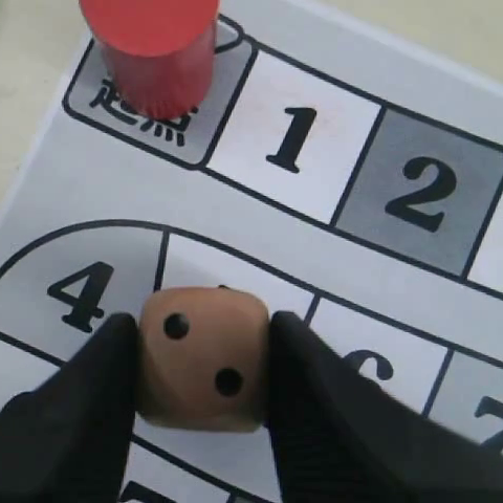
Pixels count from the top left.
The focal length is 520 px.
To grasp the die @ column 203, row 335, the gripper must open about 27 mm.
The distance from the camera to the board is 173 mm.
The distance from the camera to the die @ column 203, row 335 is 109 mm.
